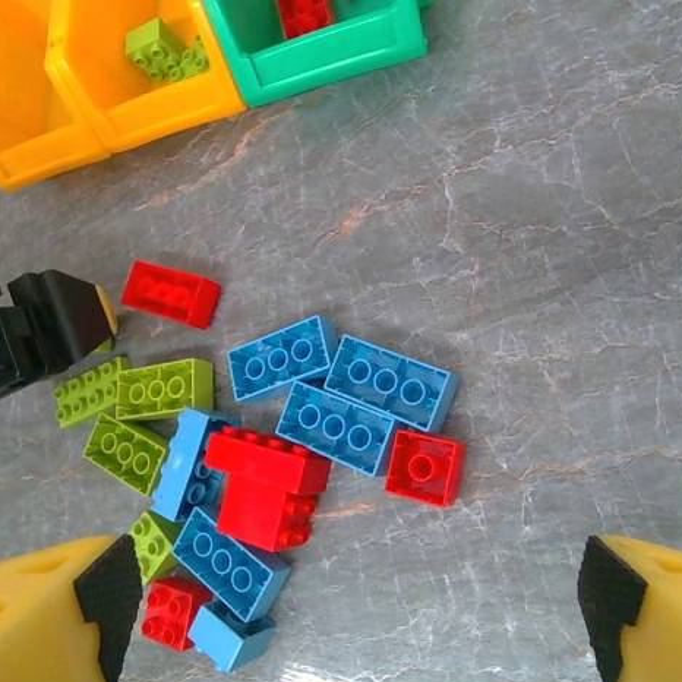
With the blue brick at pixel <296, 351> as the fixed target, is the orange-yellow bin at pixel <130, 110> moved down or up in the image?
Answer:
down
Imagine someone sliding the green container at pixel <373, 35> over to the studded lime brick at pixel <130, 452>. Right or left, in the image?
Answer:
left
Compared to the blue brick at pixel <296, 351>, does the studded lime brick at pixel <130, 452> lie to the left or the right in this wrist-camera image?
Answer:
left
